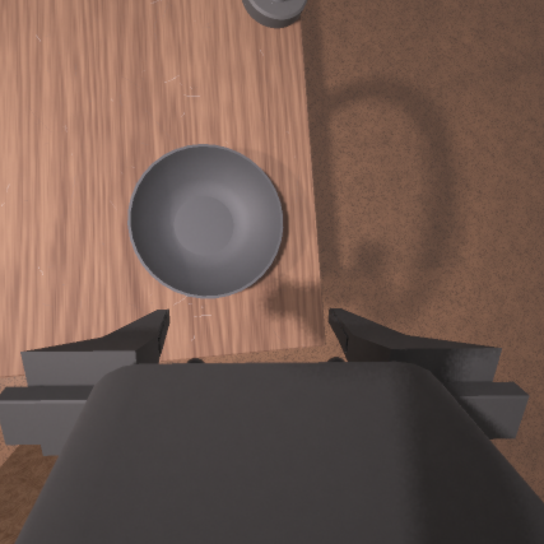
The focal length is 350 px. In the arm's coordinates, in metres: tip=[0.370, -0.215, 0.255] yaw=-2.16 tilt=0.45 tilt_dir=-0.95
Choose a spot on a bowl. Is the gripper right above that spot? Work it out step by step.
Bowl: at (205, 221)
Spot straight below the gripper: (194, 291)
Offset right in the picture ≈ 0.016 m
Offset up in the picture ≈ 0.086 m
Picture right, in the arm's axes = (cos(yaw), sin(yaw)) = (cos(-2.16), sin(-2.16)) = (-0.556, -0.831)
Picture up, in the arm's axes = (-sin(yaw), cos(yaw)) = (0.831, -0.556)
Move = offset right × picture right + offset up × picture up = 0.016 × (-0.556, -0.831) + 0.086 × (0.831, -0.556) = (0.063, -0.061) m
New position = tip + move = (0.370, -0.215) + (0.063, -0.061) = (0.433, -0.276) m
Distance to move = √(0.063² + (-0.061)²) = 0.088 m
Lined up (within 0.02 m)? 0.088 ≥ 0.02, so no
